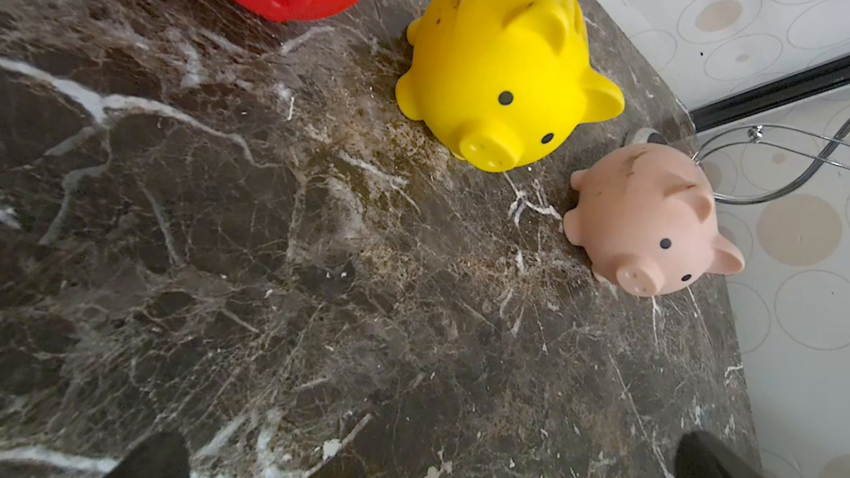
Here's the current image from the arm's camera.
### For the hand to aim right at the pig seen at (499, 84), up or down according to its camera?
Up.

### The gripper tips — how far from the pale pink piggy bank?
30.2 cm.

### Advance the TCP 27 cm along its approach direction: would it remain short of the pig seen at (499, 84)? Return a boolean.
False

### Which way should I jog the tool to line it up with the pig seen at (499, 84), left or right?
Right.

